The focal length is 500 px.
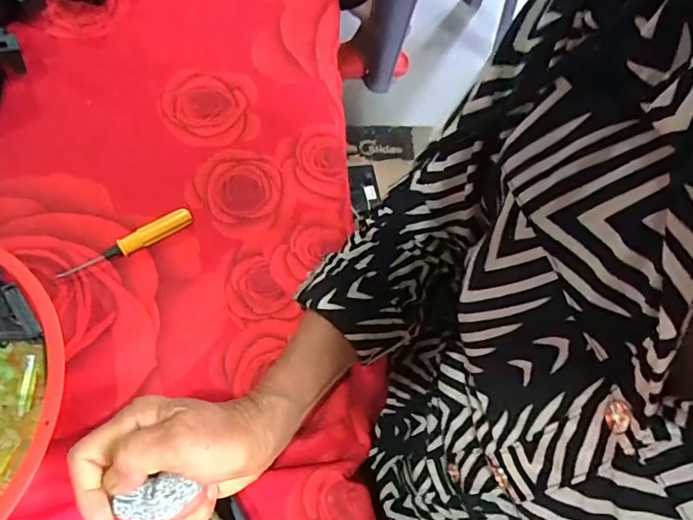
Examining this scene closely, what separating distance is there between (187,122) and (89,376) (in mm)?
272

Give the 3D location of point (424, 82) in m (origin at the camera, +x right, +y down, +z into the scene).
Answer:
(0.190, -0.444, 1.319)

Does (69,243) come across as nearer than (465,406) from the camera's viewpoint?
No

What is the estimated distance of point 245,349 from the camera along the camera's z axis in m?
0.395

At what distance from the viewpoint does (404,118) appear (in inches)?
53.37

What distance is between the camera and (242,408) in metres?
0.290

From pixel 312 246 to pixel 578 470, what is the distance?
283 millimetres

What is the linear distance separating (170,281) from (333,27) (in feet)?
1.171

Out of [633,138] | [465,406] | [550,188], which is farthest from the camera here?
[465,406]

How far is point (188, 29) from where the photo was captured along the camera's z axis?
0.566 metres

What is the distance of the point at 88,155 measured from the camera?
0.481 metres

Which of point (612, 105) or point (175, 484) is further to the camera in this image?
point (175, 484)

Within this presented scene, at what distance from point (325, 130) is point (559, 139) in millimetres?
317

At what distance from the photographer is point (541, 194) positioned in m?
0.244

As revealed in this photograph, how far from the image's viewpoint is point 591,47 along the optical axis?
0.730 feet

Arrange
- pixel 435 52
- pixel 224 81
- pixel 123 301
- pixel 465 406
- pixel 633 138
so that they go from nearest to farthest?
pixel 633 138 → pixel 465 406 → pixel 123 301 → pixel 224 81 → pixel 435 52

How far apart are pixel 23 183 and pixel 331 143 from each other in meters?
0.299

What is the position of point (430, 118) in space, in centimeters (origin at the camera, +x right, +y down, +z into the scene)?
(21.9, -37.4, 139.6)

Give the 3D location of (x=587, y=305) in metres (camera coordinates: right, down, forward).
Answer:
(0.101, 0.020, 0.222)

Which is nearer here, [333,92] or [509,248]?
[509,248]

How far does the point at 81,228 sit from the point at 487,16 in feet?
3.906

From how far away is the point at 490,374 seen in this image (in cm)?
27.6

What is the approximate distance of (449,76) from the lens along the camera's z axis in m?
1.347
